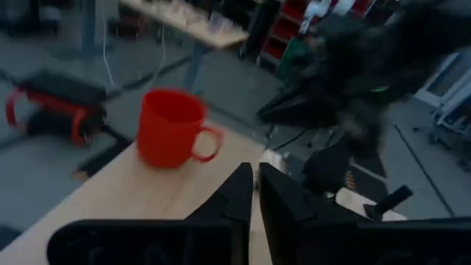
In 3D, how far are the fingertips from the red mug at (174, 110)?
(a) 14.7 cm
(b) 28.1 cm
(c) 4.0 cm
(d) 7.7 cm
b
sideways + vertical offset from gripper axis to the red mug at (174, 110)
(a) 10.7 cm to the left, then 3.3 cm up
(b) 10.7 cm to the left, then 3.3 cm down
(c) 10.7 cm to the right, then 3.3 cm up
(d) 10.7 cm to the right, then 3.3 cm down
b
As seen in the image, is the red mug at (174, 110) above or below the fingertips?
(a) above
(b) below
a
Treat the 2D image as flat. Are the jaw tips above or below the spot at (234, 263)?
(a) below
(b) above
b
